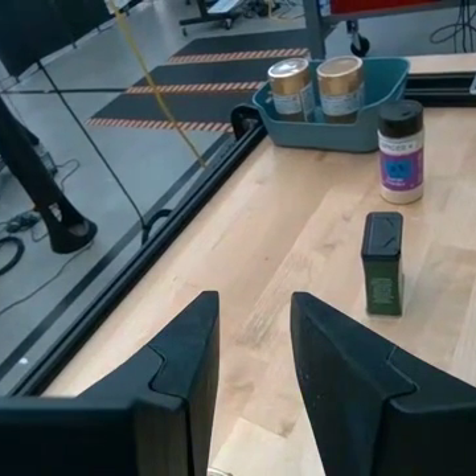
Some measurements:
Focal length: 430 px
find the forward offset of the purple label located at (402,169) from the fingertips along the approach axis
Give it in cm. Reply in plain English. The approach-axis offset between the TCP and the purple label located at (402,169) is 37.1 centimetres.
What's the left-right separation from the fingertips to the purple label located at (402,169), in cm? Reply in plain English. The left/right displacement of the purple label located at (402,169) relative to the tool tip is 19.6 centimetres right.
